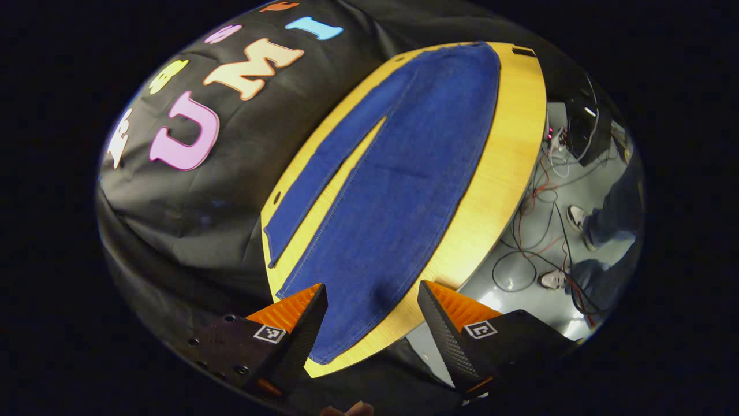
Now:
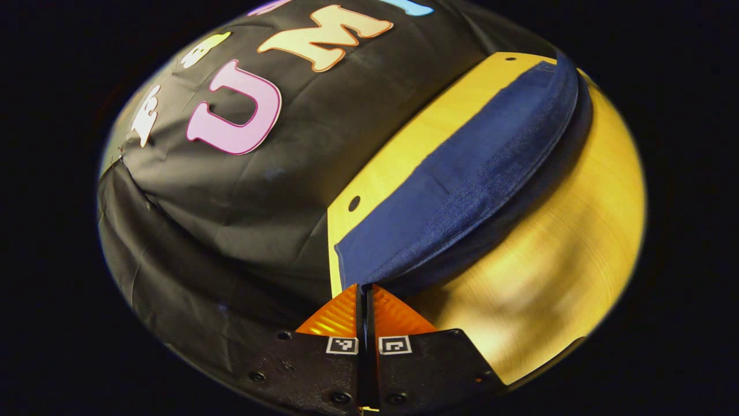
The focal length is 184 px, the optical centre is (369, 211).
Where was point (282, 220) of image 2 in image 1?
[225, 226]
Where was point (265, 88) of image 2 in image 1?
[208, 115]
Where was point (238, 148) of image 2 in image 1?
[187, 164]
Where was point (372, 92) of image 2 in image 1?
[283, 111]
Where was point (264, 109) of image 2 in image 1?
[206, 132]
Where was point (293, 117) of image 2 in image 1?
[227, 136]
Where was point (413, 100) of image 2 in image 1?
[315, 113]
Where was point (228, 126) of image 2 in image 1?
[181, 146]
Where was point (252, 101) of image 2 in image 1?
[198, 126]
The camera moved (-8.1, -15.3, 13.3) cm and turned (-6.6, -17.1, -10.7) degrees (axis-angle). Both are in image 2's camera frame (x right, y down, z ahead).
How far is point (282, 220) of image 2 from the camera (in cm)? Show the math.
In image 1: (225, 226)
Lens distortion: too large to triangulate
Depth ≈ 67.9 cm
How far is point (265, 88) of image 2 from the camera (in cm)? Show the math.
In image 1: (208, 115)
Lens distortion: too large to triangulate
Depth ≈ 33.9 cm
